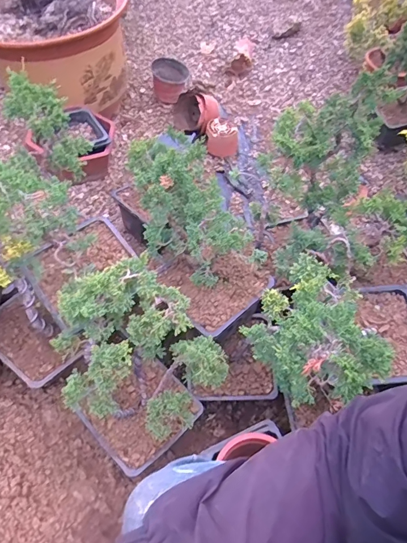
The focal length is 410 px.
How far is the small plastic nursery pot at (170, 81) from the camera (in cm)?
147.6
